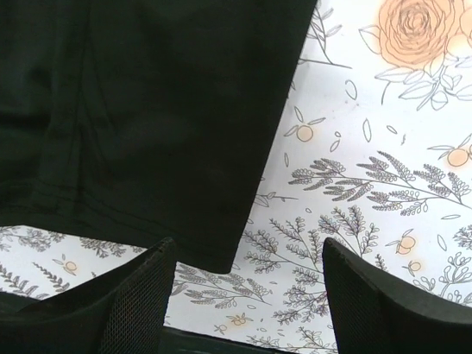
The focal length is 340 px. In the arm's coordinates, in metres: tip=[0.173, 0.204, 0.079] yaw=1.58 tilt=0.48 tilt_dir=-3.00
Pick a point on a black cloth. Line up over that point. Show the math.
Black cloth: pixel (129, 107)
Where the gripper would land: (256, 196)
Offset right in the picture ≈ -0.070 m
Offset up in the picture ≈ 0.053 m
Picture right, in the arm's axes = (cos(yaw), sin(yaw)) = (cos(1.58), sin(1.58)) = (-0.009, 1.000)
Picture up, in the arm's axes = (-sin(yaw), cos(yaw)) = (-1.000, -0.009)
Move = offset right × picture right + offset up × picture up = -0.070 × (-0.009, 1.000) + 0.053 × (-1.000, -0.009) = (-0.052, -0.070) m
New position = tip + move = (0.173, 0.204) + (-0.052, -0.070) = (0.121, 0.134) m
Distance to move = √((-0.052)² + (-0.070)²) = 0.087 m
Lined up already (within 0.02 m)? 0.087 ≥ 0.02, so no
